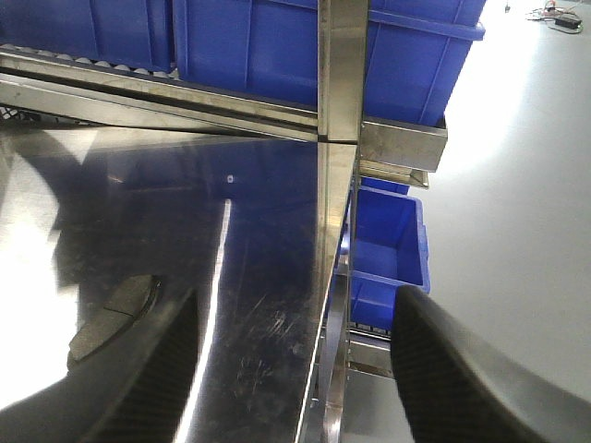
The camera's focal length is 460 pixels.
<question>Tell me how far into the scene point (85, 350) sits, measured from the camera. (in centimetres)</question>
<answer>35.6 centimetres</answer>
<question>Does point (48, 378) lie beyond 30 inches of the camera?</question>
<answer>no</answer>
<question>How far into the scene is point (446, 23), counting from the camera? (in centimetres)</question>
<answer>66.2 centimetres</answer>
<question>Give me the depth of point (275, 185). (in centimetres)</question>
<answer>62.2 centimetres</answer>
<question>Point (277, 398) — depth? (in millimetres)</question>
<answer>353 millimetres</answer>
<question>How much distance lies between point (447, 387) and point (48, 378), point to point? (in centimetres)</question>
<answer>37.4 centimetres</answer>
